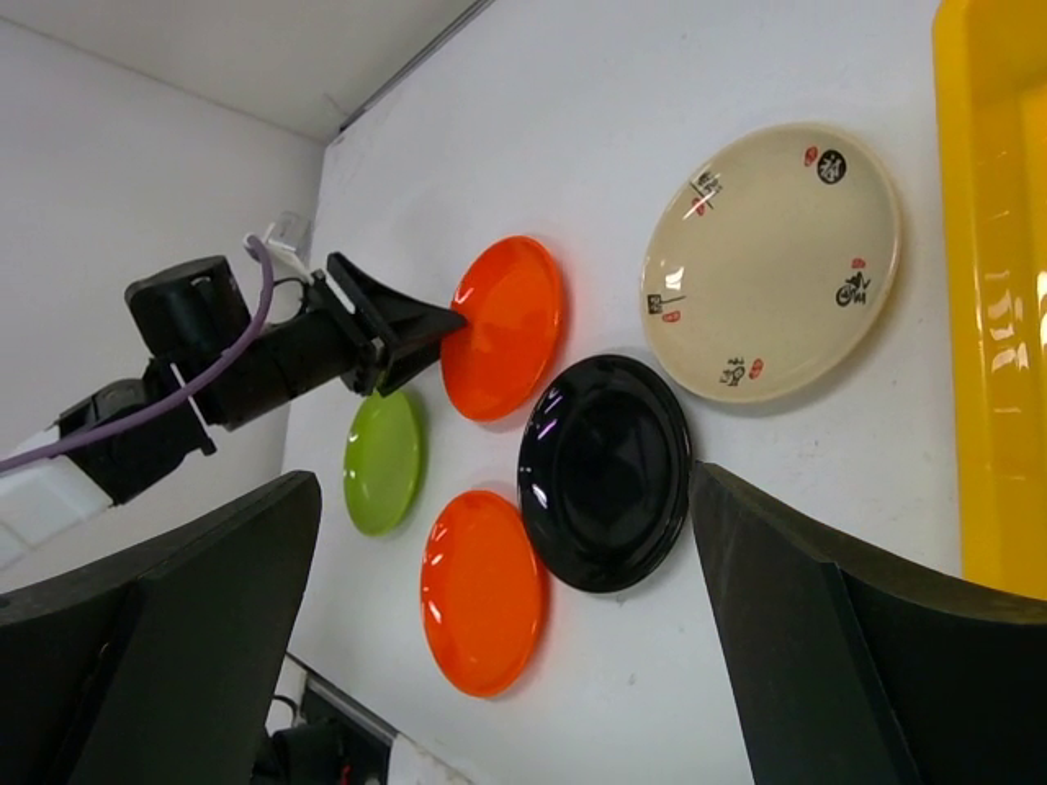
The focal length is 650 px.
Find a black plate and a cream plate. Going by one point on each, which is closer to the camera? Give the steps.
Black plate: at (606, 450), depth ~ 41.9 cm
Cream plate: at (772, 262), depth ~ 35.0 cm
Compare the depths: 35.0 < 41.9
Closer to the camera: cream plate
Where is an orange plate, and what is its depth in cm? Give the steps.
Position in the image: (481, 571)
Edge pixels: (483, 491), (483, 695)
Size in the image = 695 - 491 = 204 px
Real size ~ 14.7 cm
Distance from the camera = focal length * real size / size in the image = 650 * 14.7 / 204 = 46.8 cm
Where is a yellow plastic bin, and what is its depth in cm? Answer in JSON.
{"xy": [990, 41], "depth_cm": 24.7}
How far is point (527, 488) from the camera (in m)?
0.454
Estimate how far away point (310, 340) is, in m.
0.465
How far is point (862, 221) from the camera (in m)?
0.314
